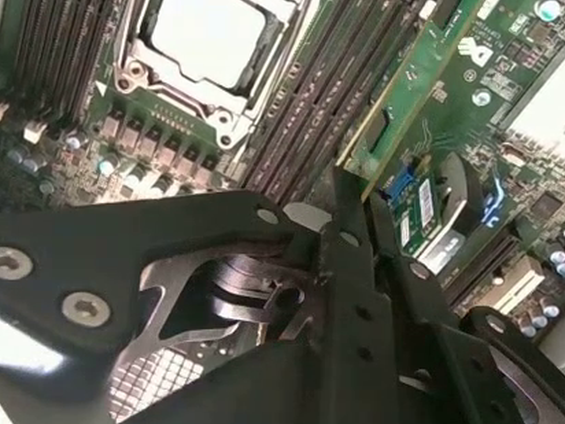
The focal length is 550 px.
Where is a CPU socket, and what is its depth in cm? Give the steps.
Location: (220, 15)
Opposite edges: (127, 0), (292, 56)
Size in the image = sqrt((292 - 127)**2 + (56 - 0)**2) = 174 px
Physical size ~ 7.7 cm
Distance = focal length * physical size / size in the image = 550 * 7.7 / 174 = 24.3 cm
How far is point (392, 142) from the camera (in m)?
0.17
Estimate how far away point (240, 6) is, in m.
0.23
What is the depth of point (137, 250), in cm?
8.9
